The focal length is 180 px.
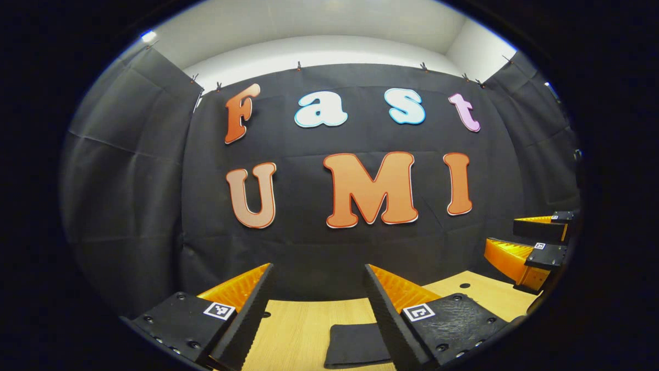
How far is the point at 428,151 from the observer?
0.705m

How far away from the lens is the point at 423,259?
647 millimetres

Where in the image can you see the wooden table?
(298,325)

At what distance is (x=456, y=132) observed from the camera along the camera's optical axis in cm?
71.1

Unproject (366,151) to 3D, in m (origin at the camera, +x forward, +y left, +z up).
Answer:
(0.704, -0.152, 0.159)

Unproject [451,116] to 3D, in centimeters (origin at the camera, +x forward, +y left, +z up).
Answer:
(72.0, -67.2, 43.2)

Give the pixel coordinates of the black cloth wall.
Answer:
(320, 249)

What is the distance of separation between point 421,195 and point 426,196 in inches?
1.03

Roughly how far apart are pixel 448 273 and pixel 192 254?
1.279m

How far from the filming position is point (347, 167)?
684 mm

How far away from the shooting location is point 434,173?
693 millimetres

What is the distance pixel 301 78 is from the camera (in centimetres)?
77.9

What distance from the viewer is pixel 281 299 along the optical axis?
0.616 meters

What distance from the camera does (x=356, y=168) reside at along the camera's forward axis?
2.251 ft

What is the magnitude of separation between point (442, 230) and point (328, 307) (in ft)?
2.041

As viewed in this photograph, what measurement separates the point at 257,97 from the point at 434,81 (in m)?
1.030

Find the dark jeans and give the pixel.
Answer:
[353, 345]
